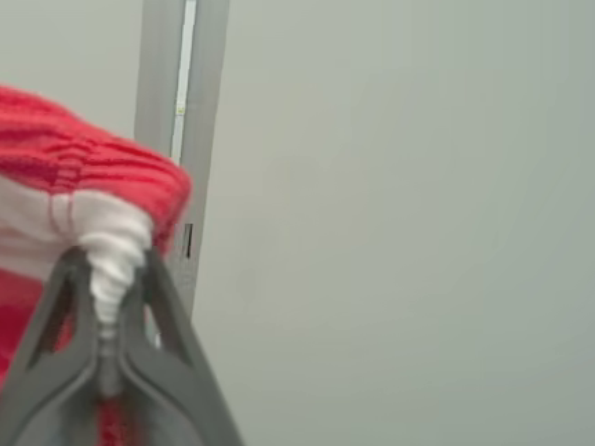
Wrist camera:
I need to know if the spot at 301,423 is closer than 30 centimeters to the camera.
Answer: no
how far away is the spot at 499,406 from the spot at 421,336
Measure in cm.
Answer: 7.8
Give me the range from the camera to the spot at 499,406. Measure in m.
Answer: 0.587
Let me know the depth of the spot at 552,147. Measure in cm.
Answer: 52.9
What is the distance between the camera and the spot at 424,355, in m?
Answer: 0.579
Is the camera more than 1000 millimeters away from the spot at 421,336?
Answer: no
